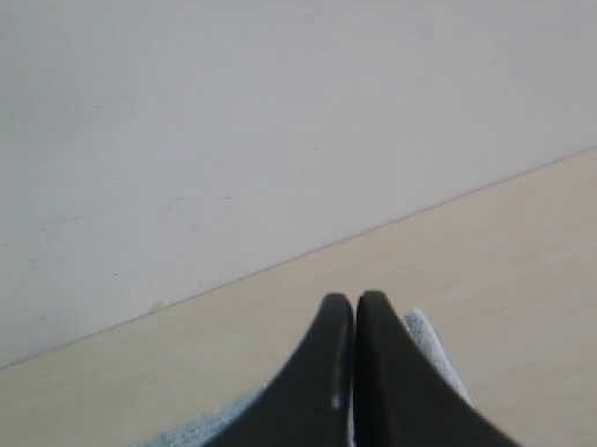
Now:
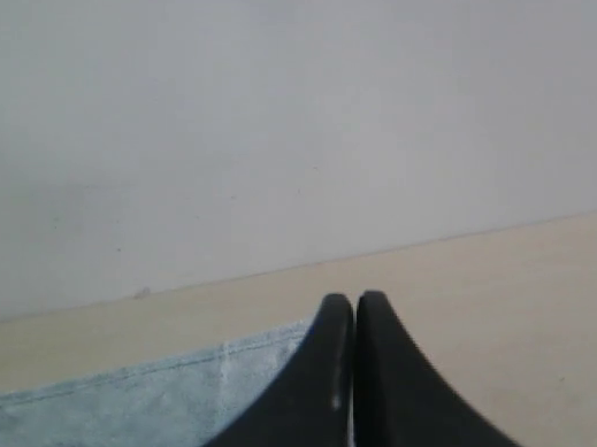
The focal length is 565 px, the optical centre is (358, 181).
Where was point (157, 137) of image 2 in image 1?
[123, 160]
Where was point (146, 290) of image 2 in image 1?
[163, 305]
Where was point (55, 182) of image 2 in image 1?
[24, 228]
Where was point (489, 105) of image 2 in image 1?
[519, 41]
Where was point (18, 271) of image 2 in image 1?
[20, 317]
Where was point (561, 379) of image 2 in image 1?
out of view
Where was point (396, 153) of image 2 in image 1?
[411, 118]
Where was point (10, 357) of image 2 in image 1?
[43, 420]
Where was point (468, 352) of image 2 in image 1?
[539, 378]
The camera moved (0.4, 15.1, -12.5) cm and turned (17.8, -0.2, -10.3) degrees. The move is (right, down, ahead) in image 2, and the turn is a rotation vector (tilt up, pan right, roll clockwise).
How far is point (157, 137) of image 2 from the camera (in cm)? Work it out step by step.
Match in image 1: (123, 160)
Lens distortion: small
Corrected for the turn = (123, 160) rotated by (-17.8, 0.2, 10.3) degrees = (111, 295)
Disparity in y = 295 − 137 = 158 px
Pixels from centre = 295 − 181 = 114 px
Depth = (focal length × move down − pixels from centre × move ahead) / disparity = (565 × 15.1 − 114 × (-12.5)) / 158 = (8531.5 − (-1425)) / 158 = 9956.5 / 158 = 63.0 cm
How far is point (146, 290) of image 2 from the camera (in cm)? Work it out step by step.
Match in image 1: (163, 305)
Lens distortion: small
Corrected for the turn = (163, 305) rotated by (-17.8, 0.2, 10.3) degrees = (104, 464)
Disparity in y = 464 − 290 = 174 px
Pixels from centre = 464 − 181 = 283 px
Depth = (focal length × move down − pixels from centre × move ahead) / disparity = (565 × 15.1 − 283 × (-12.5)) / 174 = (8531.5 − (-3537.5)) / 174 = 12069 / 174 = 69.4 cm
